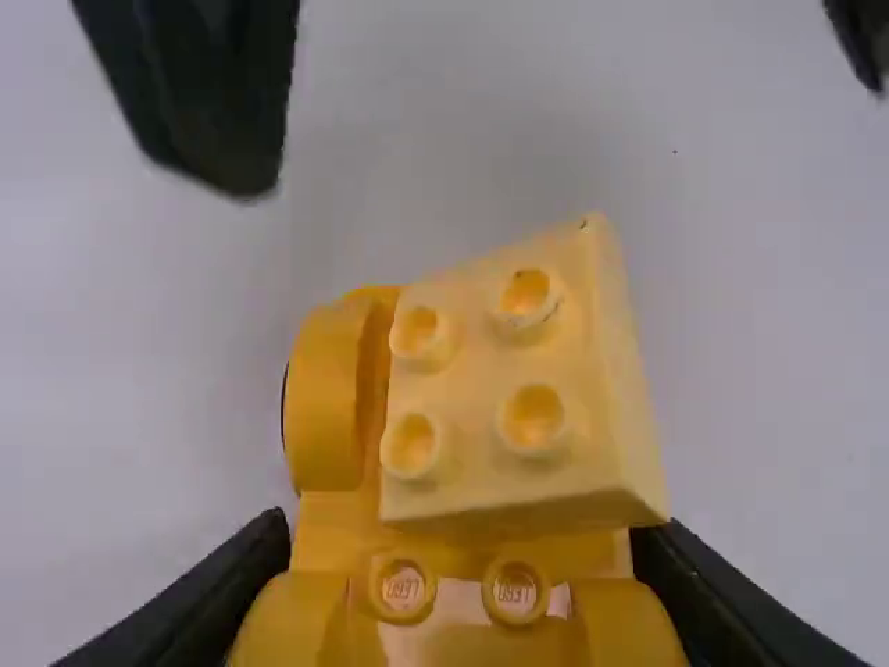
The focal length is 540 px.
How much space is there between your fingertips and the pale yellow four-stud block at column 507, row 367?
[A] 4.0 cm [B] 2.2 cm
A

